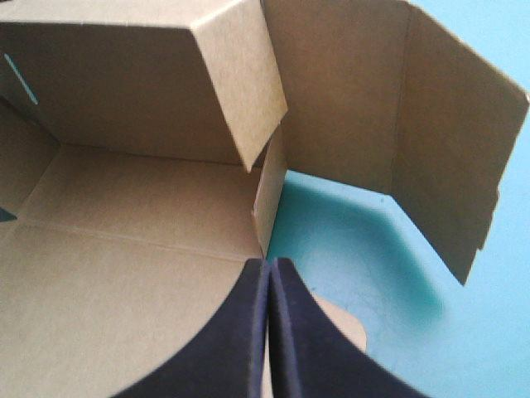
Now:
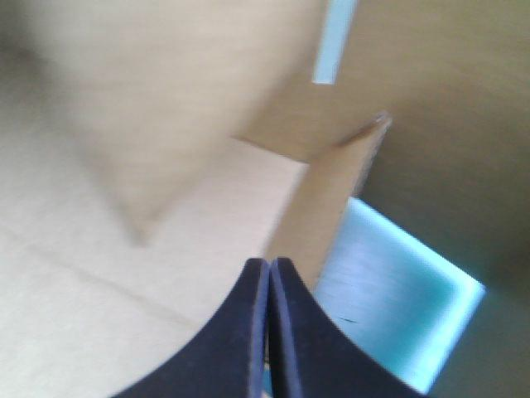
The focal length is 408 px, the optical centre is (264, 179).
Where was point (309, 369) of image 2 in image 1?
on the gripper
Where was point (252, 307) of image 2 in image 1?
on the gripper
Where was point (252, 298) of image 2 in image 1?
on the gripper
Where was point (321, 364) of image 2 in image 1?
on the gripper
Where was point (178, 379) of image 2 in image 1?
on the gripper
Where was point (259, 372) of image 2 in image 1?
on the gripper
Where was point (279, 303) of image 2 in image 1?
on the gripper
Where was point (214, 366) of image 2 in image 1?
on the gripper
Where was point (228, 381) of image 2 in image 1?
on the gripper
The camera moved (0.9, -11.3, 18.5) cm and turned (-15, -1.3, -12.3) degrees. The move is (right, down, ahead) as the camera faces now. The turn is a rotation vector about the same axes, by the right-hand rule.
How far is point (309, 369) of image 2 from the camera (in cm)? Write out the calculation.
Same point in image 1: it moves with the camera, so can't triangulate
Estimated depth ≈ 6.7 cm
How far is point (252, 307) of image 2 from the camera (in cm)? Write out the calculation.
Same point in image 1: it moves with the camera, so can't triangulate
Estimated depth ≈ 9.0 cm
